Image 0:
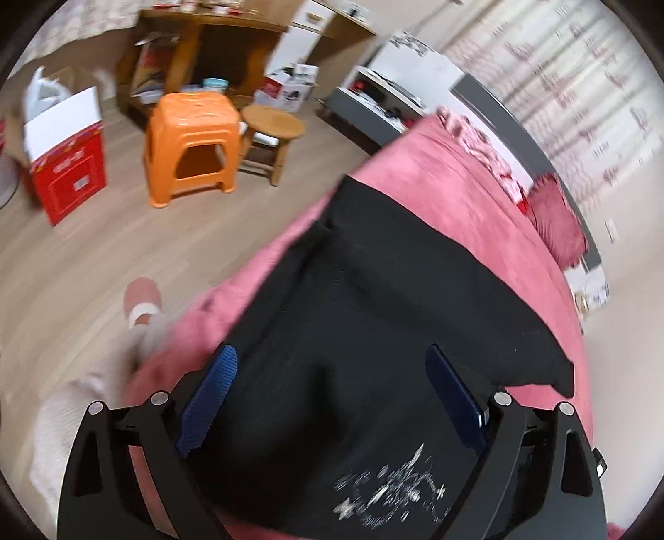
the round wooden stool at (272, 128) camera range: 28.9 inches
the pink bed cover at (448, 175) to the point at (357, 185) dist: 17.1 inches
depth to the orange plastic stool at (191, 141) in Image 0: 21.4 inches
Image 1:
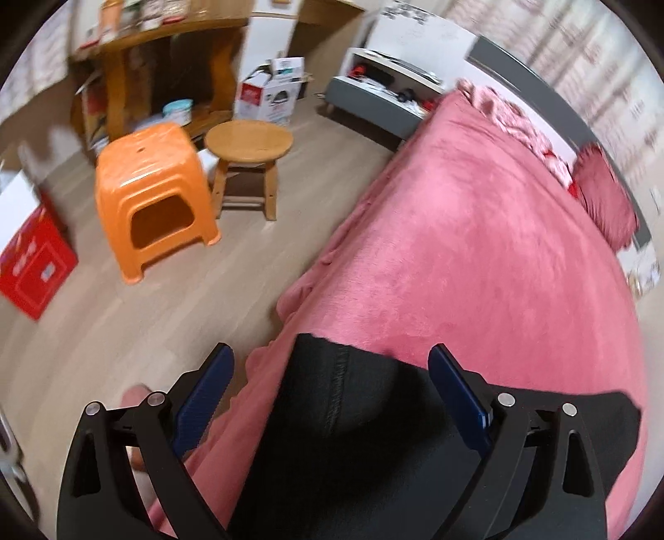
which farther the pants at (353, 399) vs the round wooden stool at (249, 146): the round wooden stool
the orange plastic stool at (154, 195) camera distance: 16.5 inches
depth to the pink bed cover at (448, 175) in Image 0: 23.7 inches
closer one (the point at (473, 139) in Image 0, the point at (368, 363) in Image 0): the point at (368, 363) in Image 0
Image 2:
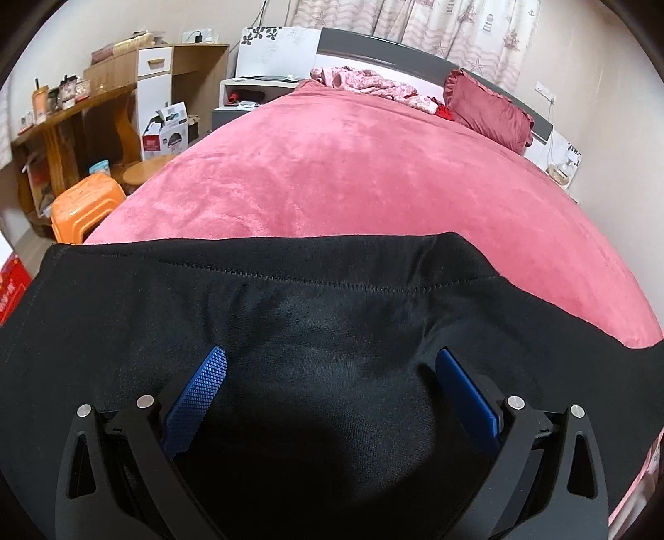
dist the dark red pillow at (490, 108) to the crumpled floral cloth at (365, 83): 33.8 inches
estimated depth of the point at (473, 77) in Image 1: 35.1 inches
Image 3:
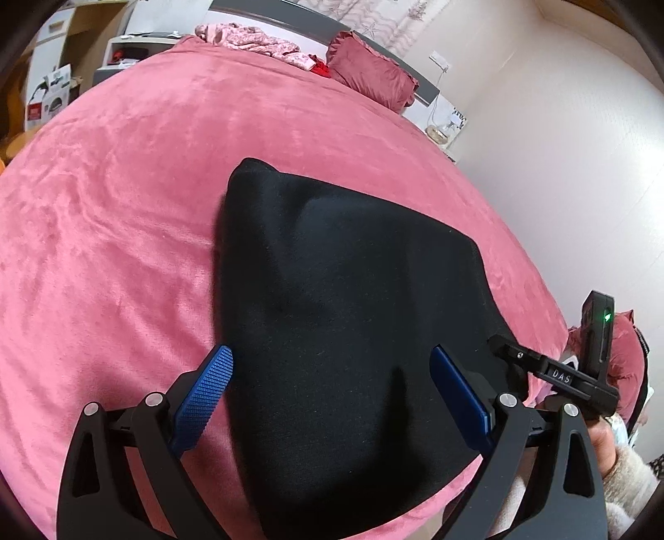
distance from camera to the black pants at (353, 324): 5.6 inches
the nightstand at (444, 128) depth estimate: 69.3 inches
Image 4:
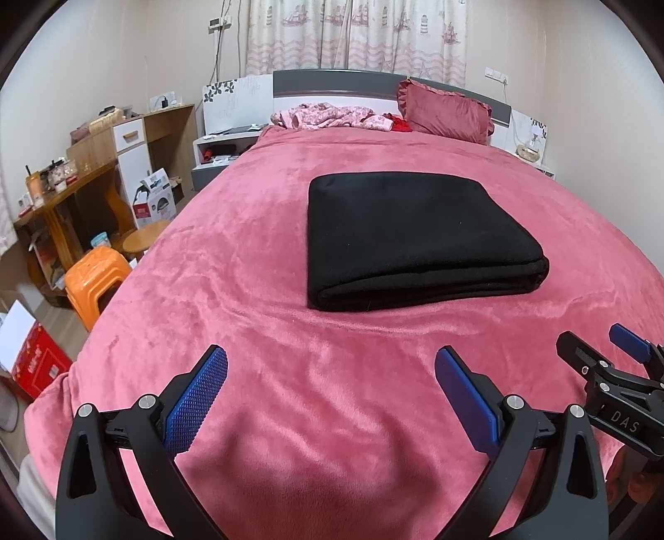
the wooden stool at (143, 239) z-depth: 31.2 inches
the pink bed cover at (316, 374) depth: 7.6 inches
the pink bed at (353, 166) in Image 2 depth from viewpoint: 10.8 inches
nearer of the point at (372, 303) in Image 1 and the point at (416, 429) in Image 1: the point at (416, 429) in Image 1
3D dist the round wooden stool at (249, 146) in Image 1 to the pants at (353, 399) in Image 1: 25.2 inches
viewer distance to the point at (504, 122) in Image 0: 45.8 inches
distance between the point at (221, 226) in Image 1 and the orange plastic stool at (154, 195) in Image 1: 10.7 inches
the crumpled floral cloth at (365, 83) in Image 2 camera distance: 40.7 inches
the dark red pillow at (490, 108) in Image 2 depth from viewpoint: 45.1 inches
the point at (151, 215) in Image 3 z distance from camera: 6.0 inches
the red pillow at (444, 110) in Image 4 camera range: 52.5 inches
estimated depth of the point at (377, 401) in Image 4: 6.8 inches
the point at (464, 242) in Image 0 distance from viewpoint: 16.7 inches
